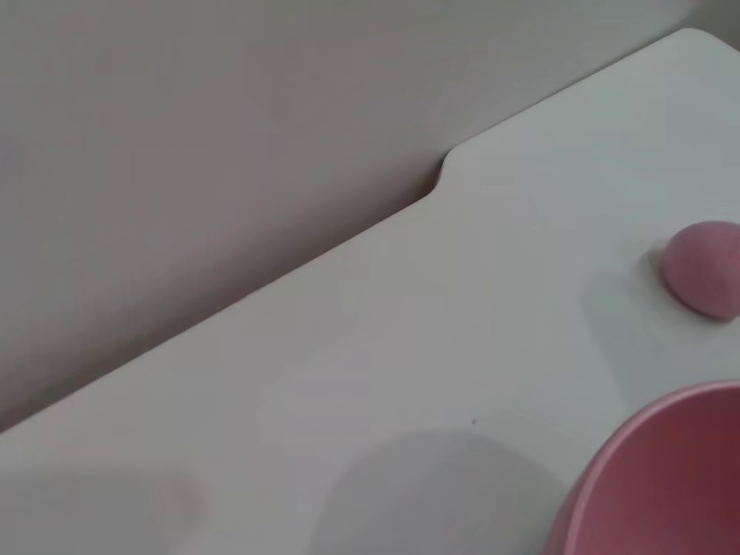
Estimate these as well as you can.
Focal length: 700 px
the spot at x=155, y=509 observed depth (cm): 32.0
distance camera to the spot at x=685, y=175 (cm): 55.9
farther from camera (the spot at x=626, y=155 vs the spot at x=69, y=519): spot at x=626, y=155
